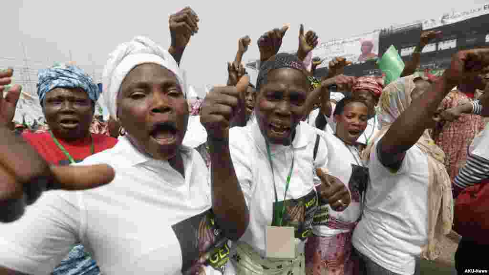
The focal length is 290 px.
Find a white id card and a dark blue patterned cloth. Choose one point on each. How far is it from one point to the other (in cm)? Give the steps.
White id card: pixel (280, 242), depth ≈ 102.7 cm
Dark blue patterned cloth: pixel (66, 80), depth ≈ 117.5 cm
Gap across the image ≈ 102.4 cm
Depth gap = 117.5 - 102.7 = 14.8 cm
Straight-line distance = sqrt(gap across the image^2 + depth gap^2) = sqrt(102.4^2 + 14.8^2) = 103.5 cm
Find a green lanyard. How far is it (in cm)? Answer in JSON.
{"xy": [282, 211], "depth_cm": 105.6}
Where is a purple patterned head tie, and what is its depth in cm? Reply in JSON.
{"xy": [278, 64], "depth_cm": 110.0}
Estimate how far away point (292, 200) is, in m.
1.070
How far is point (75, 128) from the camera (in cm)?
119.5
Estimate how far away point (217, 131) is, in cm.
71.3
